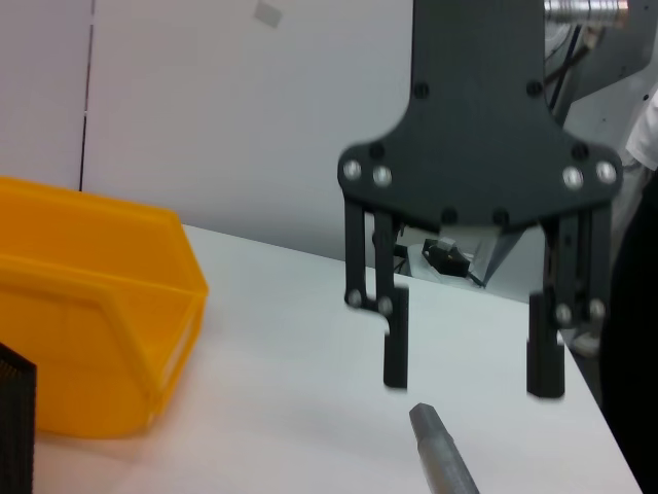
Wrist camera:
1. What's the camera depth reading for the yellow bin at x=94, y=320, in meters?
0.359 meters
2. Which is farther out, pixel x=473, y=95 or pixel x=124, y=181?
Pixel x=124, y=181
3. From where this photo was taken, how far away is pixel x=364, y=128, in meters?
0.779 meters
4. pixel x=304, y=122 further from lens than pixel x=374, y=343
Yes
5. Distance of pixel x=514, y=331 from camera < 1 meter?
Yes
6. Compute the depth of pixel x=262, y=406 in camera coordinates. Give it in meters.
0.478 meters
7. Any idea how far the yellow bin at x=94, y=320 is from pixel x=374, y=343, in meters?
0.309 meters
